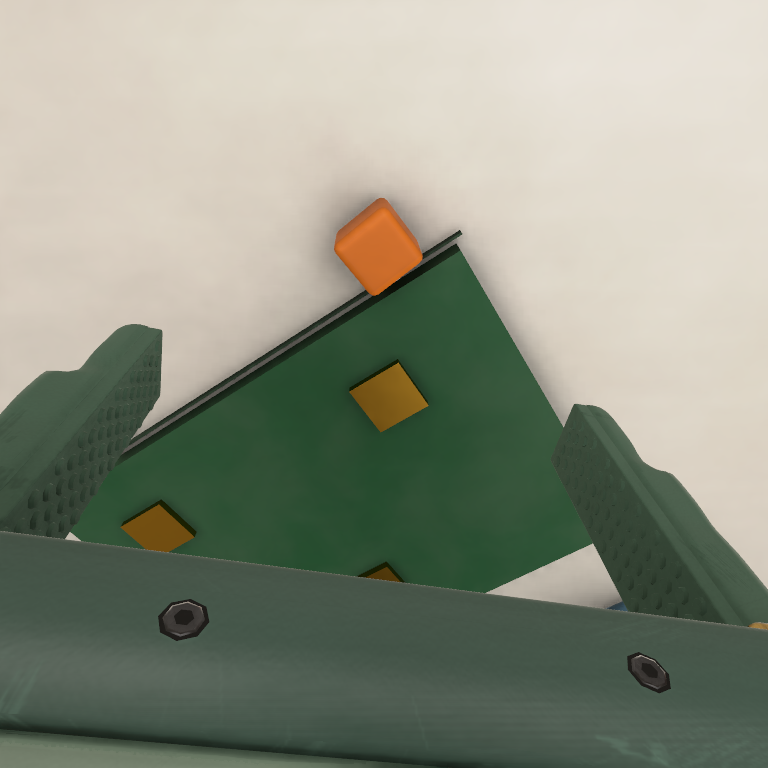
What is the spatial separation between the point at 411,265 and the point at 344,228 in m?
0.033

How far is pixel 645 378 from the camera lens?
0.270 metres

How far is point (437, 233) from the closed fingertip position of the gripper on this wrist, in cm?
10.9

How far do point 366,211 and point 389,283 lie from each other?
1.18 inches

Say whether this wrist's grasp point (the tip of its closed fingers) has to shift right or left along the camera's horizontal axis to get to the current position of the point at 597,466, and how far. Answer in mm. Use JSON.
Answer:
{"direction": "right", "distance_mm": 56}

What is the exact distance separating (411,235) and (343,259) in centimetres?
3.1

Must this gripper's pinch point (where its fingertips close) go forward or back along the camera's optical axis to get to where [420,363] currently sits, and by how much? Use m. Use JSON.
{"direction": "forward", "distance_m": 0.096}

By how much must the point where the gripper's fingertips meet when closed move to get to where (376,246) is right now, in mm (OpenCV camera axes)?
(1, -56, 57)

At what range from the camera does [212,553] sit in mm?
297

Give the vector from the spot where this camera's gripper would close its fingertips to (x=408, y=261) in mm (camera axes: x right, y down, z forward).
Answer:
(13, -51, 60)

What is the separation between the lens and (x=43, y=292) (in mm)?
240

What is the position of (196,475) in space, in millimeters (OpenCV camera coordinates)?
(-92, 45, 273)

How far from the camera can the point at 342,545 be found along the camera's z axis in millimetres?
298

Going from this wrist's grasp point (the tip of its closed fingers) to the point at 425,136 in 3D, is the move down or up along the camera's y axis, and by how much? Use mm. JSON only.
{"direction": "up", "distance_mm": 100}

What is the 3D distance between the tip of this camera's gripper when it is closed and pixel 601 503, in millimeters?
64

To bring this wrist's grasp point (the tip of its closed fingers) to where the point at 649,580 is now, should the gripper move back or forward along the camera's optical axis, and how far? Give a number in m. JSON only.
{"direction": "back", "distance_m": 0.043}

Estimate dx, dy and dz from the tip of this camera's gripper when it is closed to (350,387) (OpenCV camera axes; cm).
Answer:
(-1.2, -0.3, 10.0)

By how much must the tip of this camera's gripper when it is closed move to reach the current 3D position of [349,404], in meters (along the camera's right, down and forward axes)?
(-0.012, 0.005, 0.105)

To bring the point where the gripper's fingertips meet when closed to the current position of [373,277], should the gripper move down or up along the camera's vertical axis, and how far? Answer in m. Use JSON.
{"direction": "up", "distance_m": 0.045}

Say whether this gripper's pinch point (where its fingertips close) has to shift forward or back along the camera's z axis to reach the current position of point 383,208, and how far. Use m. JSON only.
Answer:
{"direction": "forward", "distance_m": 0.052}
